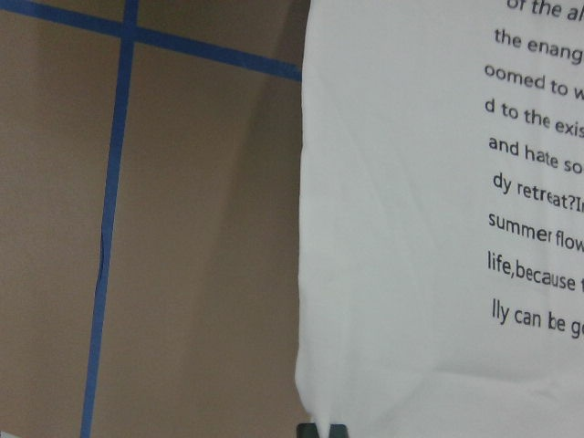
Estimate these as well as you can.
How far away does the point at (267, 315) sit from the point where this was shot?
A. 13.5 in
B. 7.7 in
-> A
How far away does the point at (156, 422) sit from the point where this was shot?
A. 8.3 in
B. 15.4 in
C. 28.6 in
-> B
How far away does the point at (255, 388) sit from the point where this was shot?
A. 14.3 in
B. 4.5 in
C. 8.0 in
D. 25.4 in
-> A
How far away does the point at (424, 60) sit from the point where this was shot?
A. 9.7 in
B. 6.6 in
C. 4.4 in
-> A
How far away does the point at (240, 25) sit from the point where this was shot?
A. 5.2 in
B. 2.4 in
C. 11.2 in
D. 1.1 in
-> C
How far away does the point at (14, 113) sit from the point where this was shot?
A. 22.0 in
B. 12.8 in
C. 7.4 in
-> B
